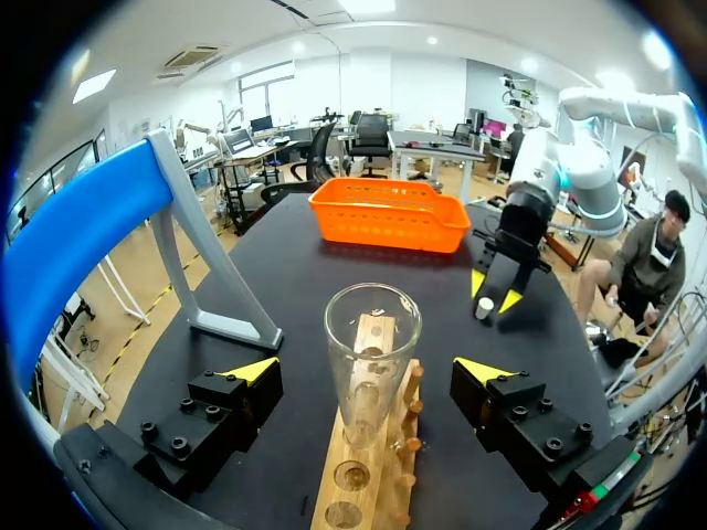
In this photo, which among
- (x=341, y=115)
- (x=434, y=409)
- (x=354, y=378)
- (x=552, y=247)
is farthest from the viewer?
(x=341, y=115)

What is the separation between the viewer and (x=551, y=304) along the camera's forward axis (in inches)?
12.50

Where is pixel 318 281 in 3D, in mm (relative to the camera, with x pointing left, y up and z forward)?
(74, -8, 367)

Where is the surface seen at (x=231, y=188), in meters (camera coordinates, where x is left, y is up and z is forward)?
(1.433, 0.942, 2.084)

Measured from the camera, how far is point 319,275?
0.38 meters

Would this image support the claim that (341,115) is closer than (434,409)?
No

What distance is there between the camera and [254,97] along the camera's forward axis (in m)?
4.18

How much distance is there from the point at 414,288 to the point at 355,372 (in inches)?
11.28

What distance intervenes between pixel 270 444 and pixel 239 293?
161 mm

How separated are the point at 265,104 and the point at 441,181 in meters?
4.69

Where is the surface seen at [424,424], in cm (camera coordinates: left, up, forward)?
(-6.0, -15.1, 19.9)

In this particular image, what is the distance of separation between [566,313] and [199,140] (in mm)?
4795

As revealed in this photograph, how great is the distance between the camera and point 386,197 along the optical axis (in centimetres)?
50.2

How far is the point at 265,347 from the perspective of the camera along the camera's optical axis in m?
0.27

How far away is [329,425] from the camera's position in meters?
0.20

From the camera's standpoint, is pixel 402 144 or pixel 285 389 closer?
pixel 285 389

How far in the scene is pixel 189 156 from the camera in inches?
96.75

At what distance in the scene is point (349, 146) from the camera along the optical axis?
2.62 meters

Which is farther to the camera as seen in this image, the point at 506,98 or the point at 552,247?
the point at 552,247

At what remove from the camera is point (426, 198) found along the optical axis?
48.6cm

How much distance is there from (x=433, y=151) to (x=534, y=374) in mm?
1561

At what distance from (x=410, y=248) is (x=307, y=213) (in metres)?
0.28

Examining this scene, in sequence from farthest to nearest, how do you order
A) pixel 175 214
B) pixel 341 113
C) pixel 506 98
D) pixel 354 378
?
pixel 341 113
pixel 506 98
pixel 175 214
pixel 354 378
